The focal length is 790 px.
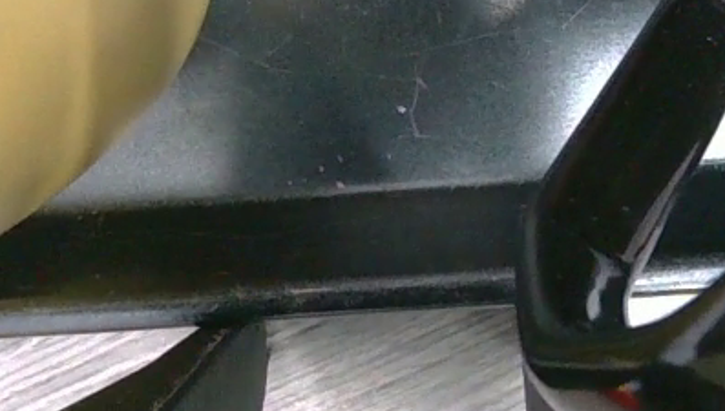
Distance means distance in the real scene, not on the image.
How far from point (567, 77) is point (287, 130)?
1.96 inches

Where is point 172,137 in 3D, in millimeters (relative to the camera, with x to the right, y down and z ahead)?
(-33, -12, 143)

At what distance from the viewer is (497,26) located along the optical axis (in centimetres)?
13.5

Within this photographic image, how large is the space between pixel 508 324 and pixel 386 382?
1.05 inches

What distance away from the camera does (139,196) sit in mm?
146

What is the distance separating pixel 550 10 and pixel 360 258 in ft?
0.175

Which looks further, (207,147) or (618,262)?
(207,147)

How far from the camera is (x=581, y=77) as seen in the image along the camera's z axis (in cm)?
13.5

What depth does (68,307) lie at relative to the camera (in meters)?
0.142

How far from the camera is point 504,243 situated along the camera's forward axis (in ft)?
0.447

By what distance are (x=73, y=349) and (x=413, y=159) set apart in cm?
7.6

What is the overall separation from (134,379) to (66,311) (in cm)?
4.3

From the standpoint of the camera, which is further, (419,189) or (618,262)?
(419,189)

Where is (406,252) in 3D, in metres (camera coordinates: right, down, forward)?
(0.008, 0.008, 0.138)

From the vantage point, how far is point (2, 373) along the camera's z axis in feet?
0.520

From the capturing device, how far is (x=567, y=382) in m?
0.073

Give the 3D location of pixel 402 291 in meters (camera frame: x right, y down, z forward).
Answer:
(0.007, 0.015, 0.137)

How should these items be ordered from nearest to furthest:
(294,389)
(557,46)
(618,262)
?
(618,262) < (557,46) < (294,389)

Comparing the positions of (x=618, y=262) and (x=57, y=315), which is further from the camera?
(x=57, y=315)

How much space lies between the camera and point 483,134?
0.139 metres

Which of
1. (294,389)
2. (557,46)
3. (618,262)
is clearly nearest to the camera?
(618,262)

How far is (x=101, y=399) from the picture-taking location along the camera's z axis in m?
0.098

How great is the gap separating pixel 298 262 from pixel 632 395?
0.269 feet
